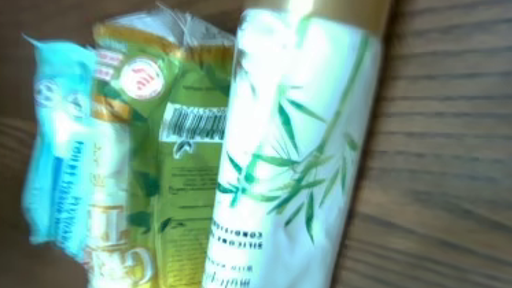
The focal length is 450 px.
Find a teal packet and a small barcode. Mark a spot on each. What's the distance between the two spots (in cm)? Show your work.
Teal packet: at (58, 191), depth ~ 22.8 cm
Small barcode: at (191, 124), depth ~ 17.6 cm
Difference across the image ~ 8.5 cm
Depth difference = 22.8 - 17.6 = 5.2 cm
Distance = sqrt(difference across the image**2 + depth difference**2) = sqrt(8.5**2 + 5.2**2) = 10.0 cm
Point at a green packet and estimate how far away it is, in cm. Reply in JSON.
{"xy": [164, 54], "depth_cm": 15.5}
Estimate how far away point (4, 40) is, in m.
0.290
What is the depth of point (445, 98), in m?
0.158
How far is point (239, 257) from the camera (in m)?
0.146
